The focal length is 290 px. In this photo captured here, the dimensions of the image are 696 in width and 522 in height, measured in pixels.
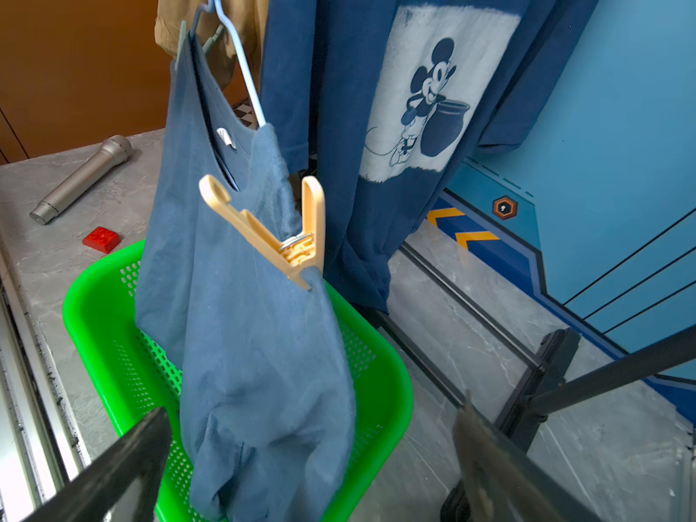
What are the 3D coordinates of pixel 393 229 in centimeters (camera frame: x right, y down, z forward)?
(7.8, -5.5, 54.6)

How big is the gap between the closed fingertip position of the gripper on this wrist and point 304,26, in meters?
0.235

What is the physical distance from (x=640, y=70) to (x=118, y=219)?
83.0 centimetres

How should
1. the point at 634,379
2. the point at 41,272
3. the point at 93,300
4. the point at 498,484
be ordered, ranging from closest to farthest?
the point at 498,484 < the point at 93,300 < the point at 634,379 < the point at 41,272

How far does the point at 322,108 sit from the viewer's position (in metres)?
0.303

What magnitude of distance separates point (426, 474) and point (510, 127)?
46.3 cm

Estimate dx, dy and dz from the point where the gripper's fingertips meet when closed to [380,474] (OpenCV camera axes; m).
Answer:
(0.049, 0.197, 0.279)

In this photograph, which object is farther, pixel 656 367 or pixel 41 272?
pixel 41 272

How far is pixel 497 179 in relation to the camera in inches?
23.94

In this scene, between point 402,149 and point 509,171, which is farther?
point 509,171

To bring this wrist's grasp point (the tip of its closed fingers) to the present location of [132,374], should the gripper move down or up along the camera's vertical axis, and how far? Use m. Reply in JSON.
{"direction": "down", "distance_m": 0.079}

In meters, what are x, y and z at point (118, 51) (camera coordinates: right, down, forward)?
(-0.490, -0.417, 0.557)

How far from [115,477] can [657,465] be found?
0.699 metres

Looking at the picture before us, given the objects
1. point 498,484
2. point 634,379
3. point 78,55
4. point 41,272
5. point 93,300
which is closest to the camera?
point 498,484

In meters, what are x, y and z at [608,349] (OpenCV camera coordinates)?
(0.479, 0.152, 0.614)

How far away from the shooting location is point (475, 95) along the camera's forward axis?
0.401m

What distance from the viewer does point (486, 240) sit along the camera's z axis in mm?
676

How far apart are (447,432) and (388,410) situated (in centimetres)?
14.0

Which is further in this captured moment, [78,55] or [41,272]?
[78,55]

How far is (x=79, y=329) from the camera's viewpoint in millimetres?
281

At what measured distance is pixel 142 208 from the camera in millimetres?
518

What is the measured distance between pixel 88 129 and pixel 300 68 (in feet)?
2.265

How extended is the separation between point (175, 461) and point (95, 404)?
5.82 inches

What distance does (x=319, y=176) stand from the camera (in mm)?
359

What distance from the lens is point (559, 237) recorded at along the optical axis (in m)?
0.586

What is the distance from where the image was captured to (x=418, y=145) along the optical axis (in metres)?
0.436

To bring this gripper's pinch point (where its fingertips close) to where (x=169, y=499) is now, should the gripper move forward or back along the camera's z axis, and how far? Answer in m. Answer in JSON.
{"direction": "forward", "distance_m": 0.135}
